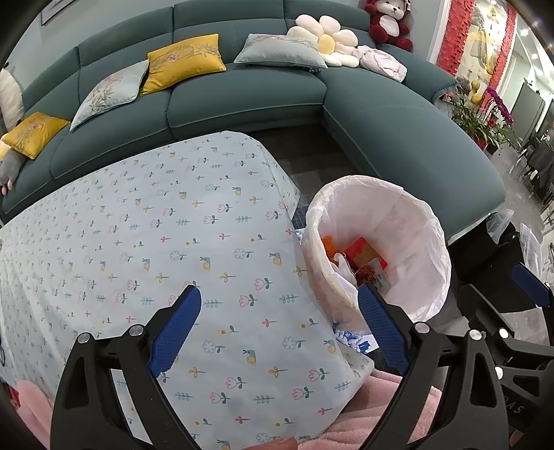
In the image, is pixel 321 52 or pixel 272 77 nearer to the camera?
pixel 272 77

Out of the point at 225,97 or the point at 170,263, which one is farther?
the point at 225,97

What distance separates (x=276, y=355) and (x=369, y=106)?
825 mm

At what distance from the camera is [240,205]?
1.094 ft

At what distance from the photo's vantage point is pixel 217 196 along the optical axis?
13.48 inches

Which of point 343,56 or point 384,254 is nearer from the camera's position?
point 384,254

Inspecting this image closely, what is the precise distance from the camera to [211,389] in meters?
0.19

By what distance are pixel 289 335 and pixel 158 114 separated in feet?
2.89

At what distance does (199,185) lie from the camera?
356 millimetres

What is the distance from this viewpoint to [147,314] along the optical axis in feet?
0.76

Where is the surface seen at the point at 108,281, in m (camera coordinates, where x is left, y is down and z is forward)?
(0.266, 0.089, 0.248)

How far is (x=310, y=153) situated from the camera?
1091 mm

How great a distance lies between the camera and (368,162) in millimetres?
637

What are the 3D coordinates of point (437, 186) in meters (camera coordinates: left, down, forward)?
(-0.445, -0.108, 0.467)

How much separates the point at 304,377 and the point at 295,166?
0.95m

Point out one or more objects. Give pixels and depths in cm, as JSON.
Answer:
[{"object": "table", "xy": [145, 242], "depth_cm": 29.0}]

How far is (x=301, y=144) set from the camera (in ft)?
3.70

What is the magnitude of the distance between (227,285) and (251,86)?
0.80 metres
